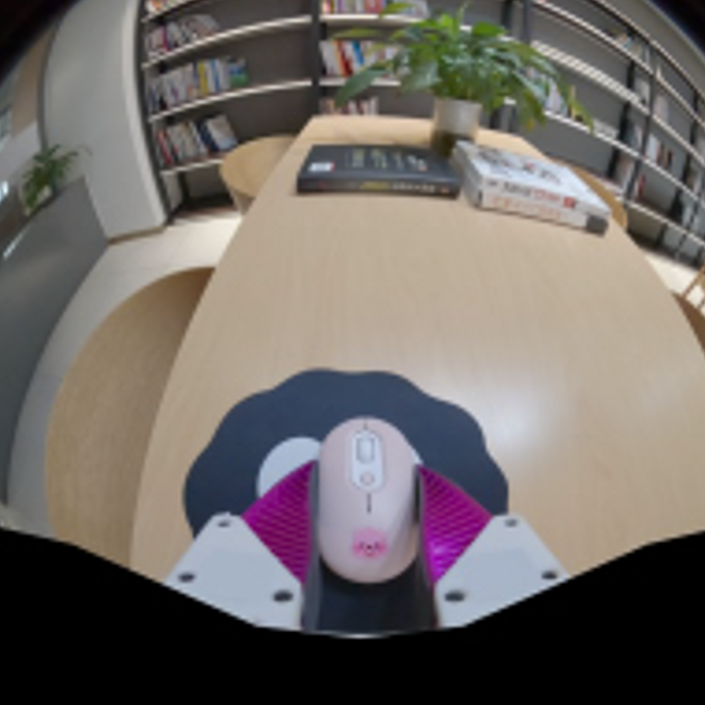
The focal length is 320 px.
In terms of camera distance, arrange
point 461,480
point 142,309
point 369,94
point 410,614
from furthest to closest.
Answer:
point 369,94 > point 142,309 > point 461,480 > point 410,614

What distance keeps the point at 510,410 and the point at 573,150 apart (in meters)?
2.520

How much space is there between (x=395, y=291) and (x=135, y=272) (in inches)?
77.86

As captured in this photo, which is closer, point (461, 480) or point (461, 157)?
point (461, 480)

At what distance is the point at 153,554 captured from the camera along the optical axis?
6.31 inches

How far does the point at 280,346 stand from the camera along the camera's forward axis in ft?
0.882

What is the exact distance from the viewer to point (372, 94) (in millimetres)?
1515

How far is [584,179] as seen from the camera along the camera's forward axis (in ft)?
2.281

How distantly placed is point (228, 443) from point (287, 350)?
0.302 feet

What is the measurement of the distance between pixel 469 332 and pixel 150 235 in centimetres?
240.8

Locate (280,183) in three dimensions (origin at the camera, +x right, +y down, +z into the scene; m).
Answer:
(-0.120, -0.275, 0.471)

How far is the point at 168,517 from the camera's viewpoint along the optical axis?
18.0 cm

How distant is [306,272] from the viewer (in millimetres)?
326

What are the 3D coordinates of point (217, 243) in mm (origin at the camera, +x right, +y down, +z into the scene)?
(-824, -656, 1767)

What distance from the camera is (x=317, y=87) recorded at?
49.47 inches

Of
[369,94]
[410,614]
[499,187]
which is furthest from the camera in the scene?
[369,94]

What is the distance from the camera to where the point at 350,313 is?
11.48 inches

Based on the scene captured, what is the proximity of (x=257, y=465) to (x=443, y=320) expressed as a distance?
0.650 feet

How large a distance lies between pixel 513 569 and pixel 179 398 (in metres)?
0.254

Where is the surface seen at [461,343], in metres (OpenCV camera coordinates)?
(0.094, -0.008, 0.270)

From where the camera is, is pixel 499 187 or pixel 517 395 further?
pixel 499 187

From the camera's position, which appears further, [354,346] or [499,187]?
[499,187]

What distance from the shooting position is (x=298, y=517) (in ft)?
0.348
